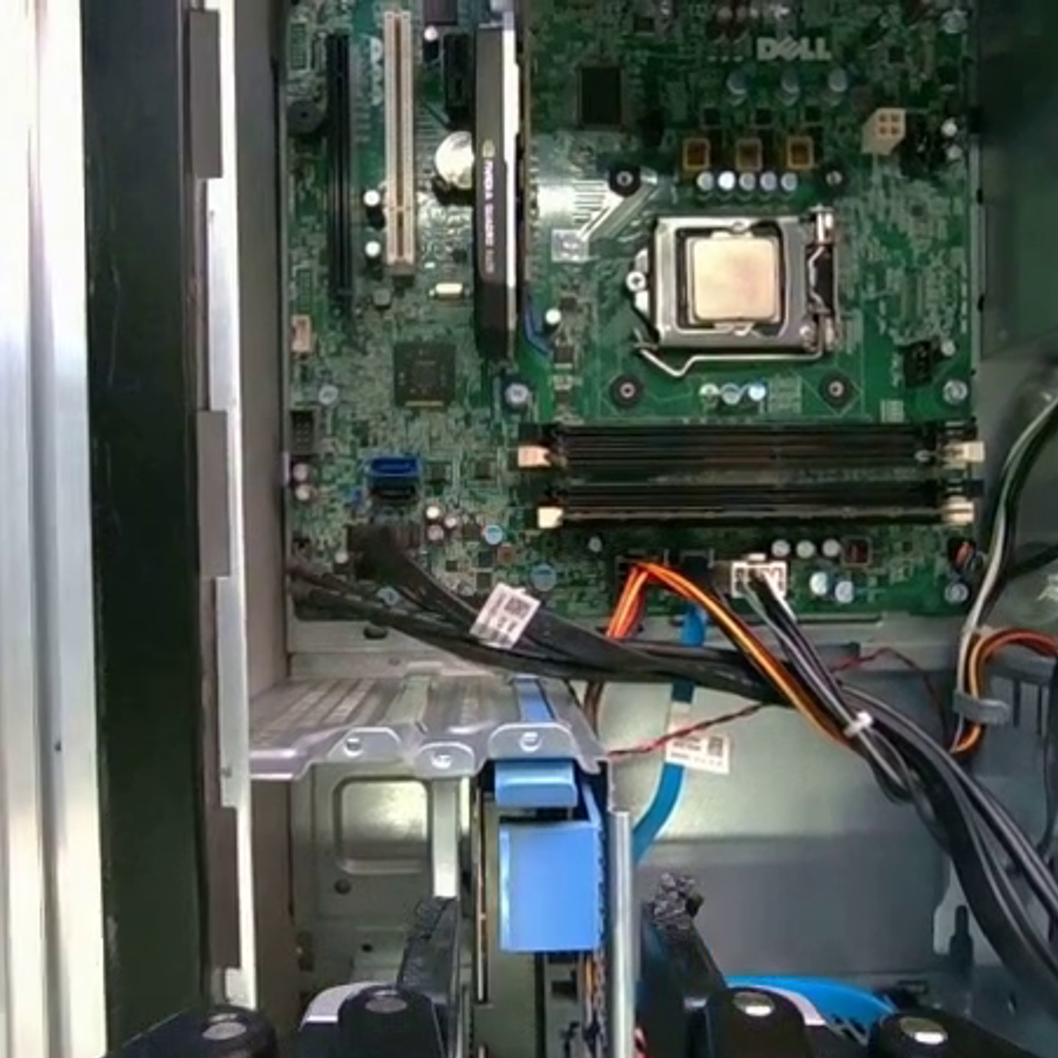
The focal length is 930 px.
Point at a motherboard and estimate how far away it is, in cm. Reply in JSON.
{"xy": [629, 275], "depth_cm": 32.5}
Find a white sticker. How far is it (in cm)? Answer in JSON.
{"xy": [510, 608], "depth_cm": 25.7}
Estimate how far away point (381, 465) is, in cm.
32.1
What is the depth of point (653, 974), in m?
0.127
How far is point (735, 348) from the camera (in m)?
0.326
